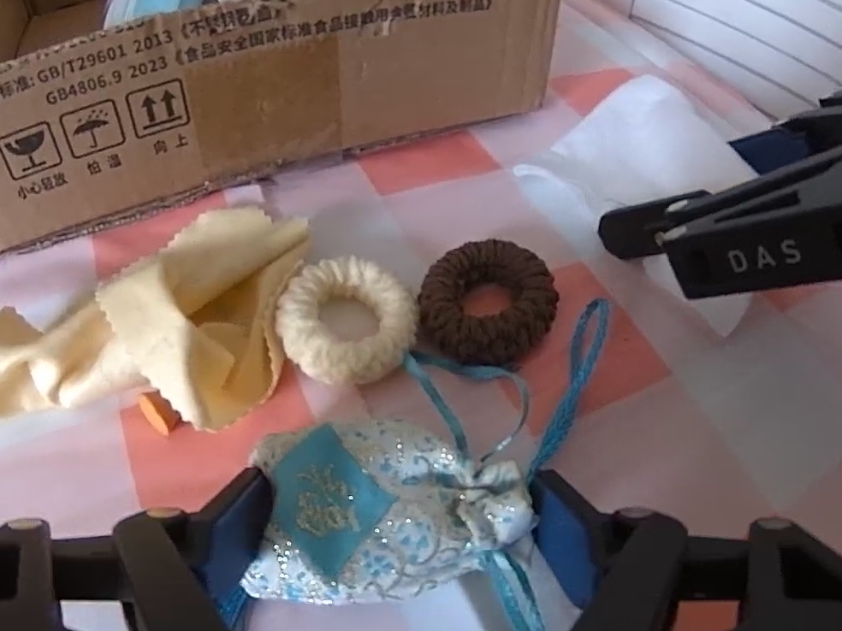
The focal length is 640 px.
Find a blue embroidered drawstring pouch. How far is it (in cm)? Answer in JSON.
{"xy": [374, 525], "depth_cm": 13.3}
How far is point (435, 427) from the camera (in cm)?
17.8
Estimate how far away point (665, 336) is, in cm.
20.3
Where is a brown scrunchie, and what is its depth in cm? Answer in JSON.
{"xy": [530, 302], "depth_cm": 19.6}
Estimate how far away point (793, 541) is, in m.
0.081
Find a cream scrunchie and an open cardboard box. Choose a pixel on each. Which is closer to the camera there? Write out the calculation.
Cream scrunchie: pixel (297, 337), depth ≈ 17.7 cm
Open cardboard box: pixel (255, 97), depth ≈ 21.4 cm
Depths: 17.7 < 21.4
Answer: cream scrunchie
